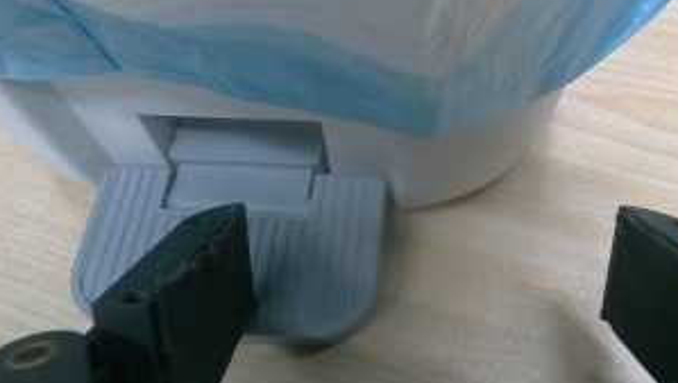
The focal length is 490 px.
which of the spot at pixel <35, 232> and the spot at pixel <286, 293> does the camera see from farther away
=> The spot at pixel <35, 232>.
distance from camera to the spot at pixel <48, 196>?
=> About 0.145 m.
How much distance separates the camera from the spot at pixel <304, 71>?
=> About 0.079 m.
